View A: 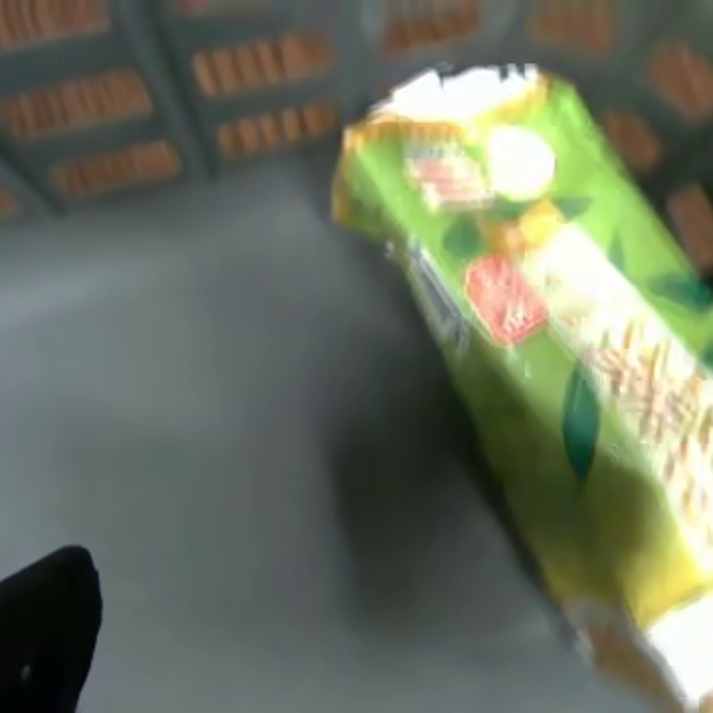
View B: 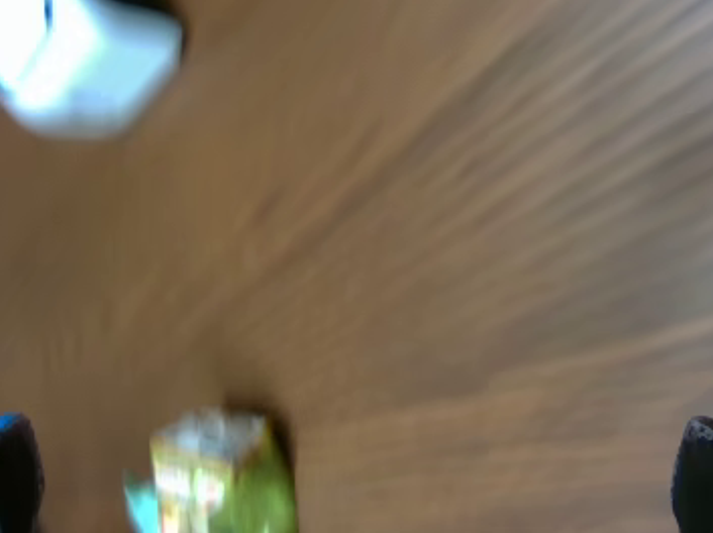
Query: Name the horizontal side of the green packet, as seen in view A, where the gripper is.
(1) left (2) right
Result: (1)
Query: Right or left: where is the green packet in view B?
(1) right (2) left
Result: (2)
